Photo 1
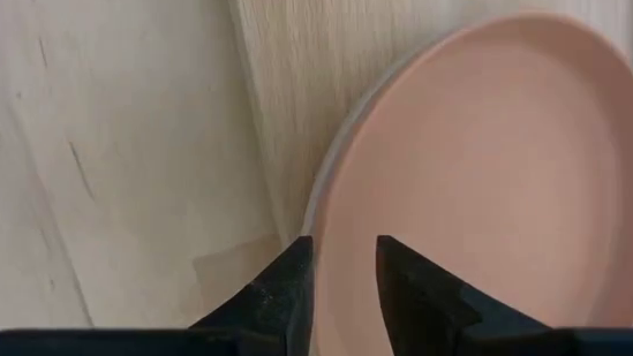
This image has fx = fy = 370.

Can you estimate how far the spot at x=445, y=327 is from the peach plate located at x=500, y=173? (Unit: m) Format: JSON {"answer_m": 0.140}
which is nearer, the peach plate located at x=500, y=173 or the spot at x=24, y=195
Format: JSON {"answer": "spot at x=24, y=195"}
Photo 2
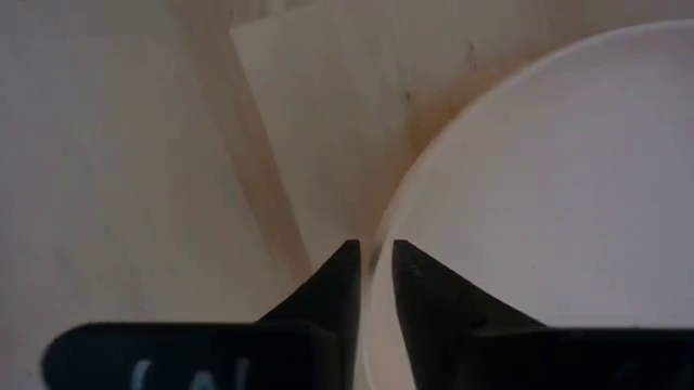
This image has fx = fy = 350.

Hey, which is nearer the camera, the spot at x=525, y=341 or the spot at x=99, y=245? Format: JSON {"answer": "spot at x=525, y=341"}
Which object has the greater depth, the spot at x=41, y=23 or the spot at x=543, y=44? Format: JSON {"answer": "spot at x=543, y=44"}
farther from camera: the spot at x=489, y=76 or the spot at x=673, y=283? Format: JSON {"answer": "spot at x=673, y=283"}
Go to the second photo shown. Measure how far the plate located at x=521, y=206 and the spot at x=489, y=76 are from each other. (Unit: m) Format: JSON {"answer_m": 0.054}
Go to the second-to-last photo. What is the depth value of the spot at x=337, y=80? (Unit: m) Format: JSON {"answer_m": 0.177}
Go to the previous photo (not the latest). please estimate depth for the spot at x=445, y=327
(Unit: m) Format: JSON {"answer_m": 0.062}
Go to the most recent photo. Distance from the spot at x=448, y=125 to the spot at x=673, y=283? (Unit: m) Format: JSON {"answer_m": 0.138}
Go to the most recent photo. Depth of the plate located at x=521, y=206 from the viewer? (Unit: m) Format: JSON {"answer_m": 0.143}
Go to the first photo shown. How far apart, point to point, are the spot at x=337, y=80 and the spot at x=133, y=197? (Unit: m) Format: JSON {"answer_m": 0.104}
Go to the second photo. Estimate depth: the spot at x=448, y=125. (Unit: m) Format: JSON {"answer_m": 0.135}
